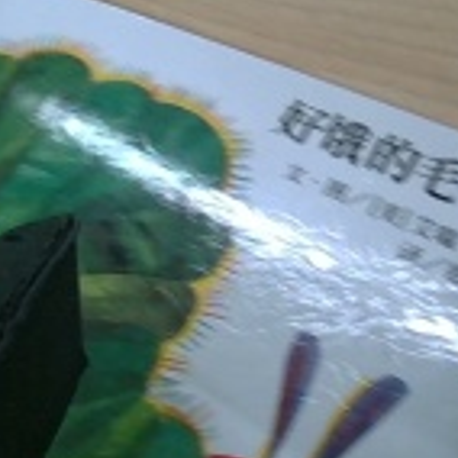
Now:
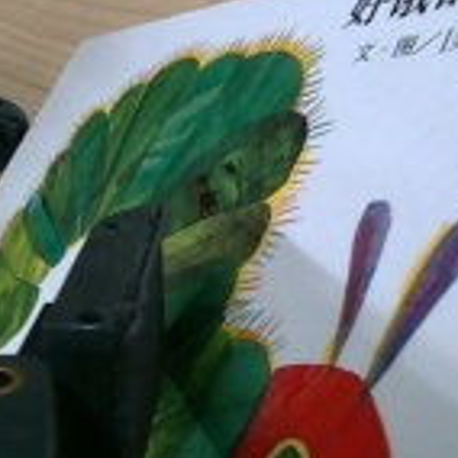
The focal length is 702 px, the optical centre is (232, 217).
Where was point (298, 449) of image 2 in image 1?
moved
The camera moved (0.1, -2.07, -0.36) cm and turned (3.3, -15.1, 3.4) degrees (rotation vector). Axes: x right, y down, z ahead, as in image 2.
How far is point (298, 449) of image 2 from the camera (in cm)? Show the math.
Same point in image 1: it moved, so can't triangulate
Depth ≈ 8.2 cm
